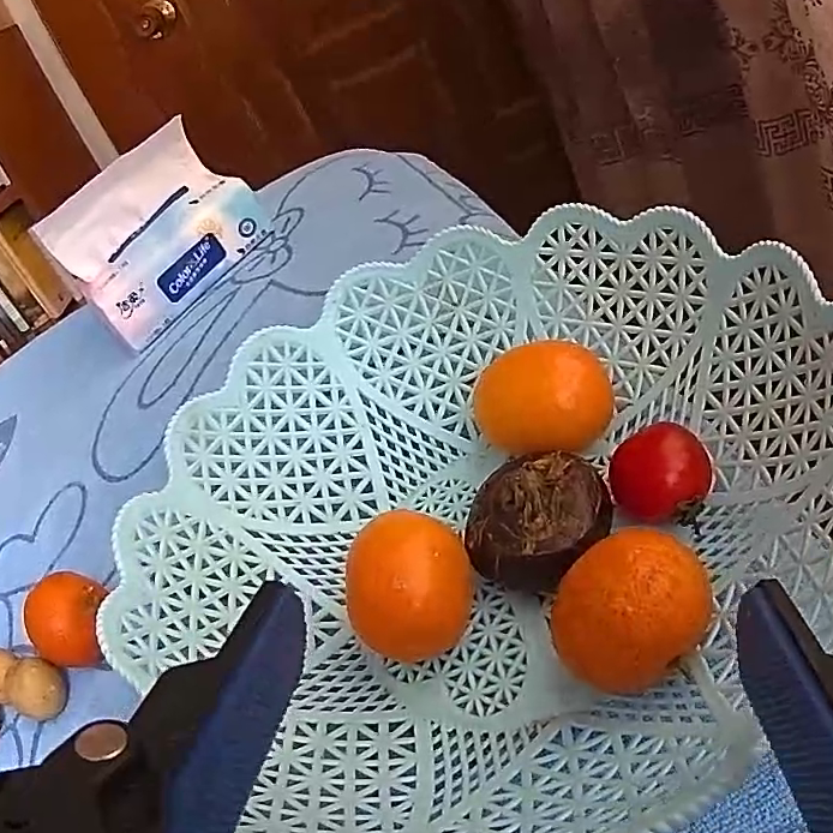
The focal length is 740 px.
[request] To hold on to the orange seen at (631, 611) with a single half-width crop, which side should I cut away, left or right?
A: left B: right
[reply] A: left
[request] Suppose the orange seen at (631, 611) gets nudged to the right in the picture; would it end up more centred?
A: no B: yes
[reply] A: no
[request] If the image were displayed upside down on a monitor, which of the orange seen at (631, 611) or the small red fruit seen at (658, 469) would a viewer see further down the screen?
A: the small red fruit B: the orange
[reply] A: the small red fruit
